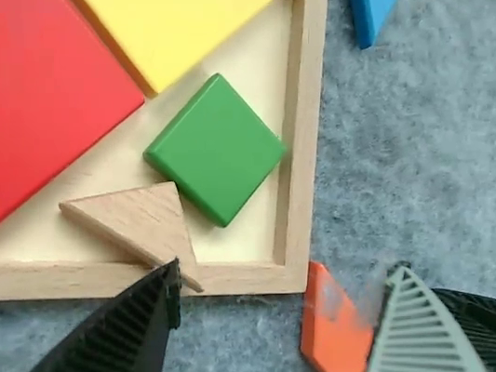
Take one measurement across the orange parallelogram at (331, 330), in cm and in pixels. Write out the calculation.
True size ≈ 2.7 cm
Edges: (302, 354), (356, 310)
Size in the image = √((356 − 302)² + (354 − 310)²) = 70 px
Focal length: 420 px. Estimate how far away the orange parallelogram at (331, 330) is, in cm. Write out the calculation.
Distance = focal length × true size / size in the image = 420 × 2.7 / 70 = 16.2 cm
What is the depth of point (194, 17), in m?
0.131
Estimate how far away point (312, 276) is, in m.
0.156
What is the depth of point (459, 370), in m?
0.079
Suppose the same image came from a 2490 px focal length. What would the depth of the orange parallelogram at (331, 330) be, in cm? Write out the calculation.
Distance = focal length × true size / size in the image = 2490 × 2.7 / 70 = 96.0 cm
